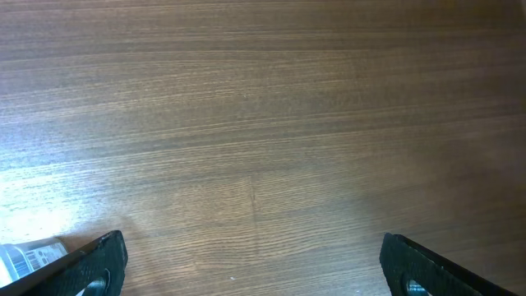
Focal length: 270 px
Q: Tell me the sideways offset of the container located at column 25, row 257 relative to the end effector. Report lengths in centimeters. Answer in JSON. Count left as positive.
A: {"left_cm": 20.2}
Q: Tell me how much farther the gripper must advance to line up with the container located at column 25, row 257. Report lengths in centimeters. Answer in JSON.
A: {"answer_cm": 9.3}
